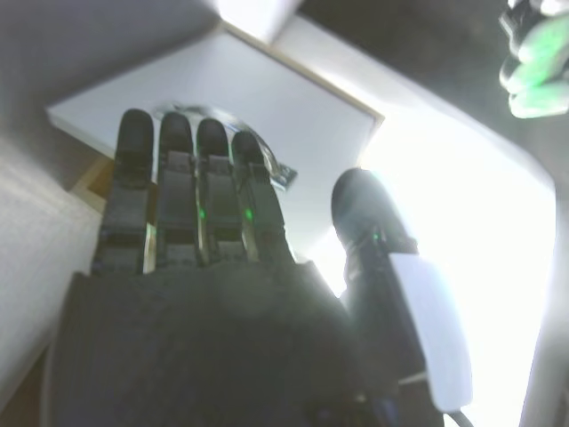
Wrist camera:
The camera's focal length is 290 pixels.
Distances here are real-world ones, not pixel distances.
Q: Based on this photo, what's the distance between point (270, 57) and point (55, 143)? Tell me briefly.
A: 27.5 cm or so.
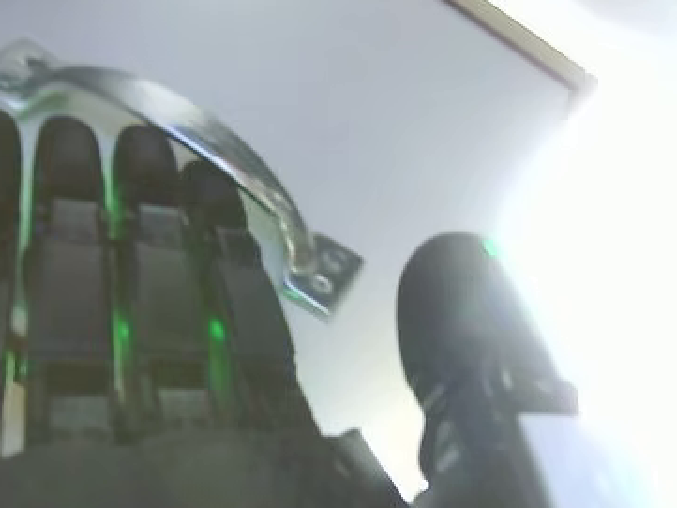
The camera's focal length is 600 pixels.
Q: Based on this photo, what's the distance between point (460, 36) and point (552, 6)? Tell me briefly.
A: 28.9 cm or so.
